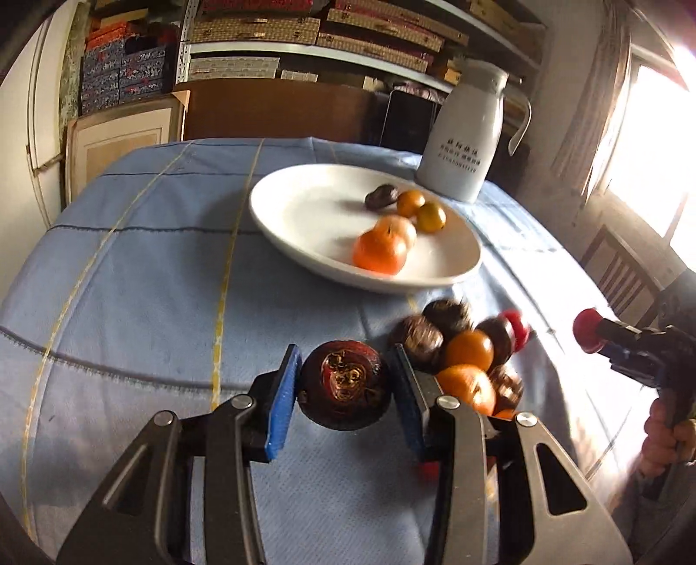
Q: nearer the camera? pixel column 209, row 224 or pixel column 215, row 469
A: pixel column 215, row 469
Q: Checking: how far is pixel column 311, row 401 from my camera right now? In metres, please. A rough figure will do.
A: 0.10 metres
Q: I need to know: is pixel column 178, row 131 over 0.4 metres from the camera?
A: yes
Q: How far from the camera would you say pixel column 243, row 225 is? In metres, please. A rough figure will do.
A: 0.26 metres
Q: At what distance from the camera does pixel column 343, row 287 appear? In metres, please. A rough figure will do.
A: 0.23 metres
Q: Please determine how far apart pixel column 209, row 224 and pixel column 178, row 131 are. In metres, please. A rough figure will do.
A: 0.94 metres
Q: How far back from the lens is pixel column 503, row 265? In metres, please. A rough figure will do.
A: 0.33 metres
